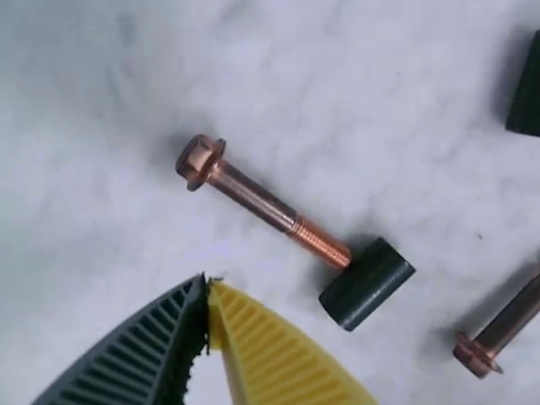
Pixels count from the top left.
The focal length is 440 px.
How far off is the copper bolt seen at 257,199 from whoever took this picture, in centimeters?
15.6

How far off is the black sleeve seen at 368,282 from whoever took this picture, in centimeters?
16.3

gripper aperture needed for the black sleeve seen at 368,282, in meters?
0.018

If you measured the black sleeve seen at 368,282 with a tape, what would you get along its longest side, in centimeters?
3.4

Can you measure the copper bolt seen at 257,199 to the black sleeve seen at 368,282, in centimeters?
5.2

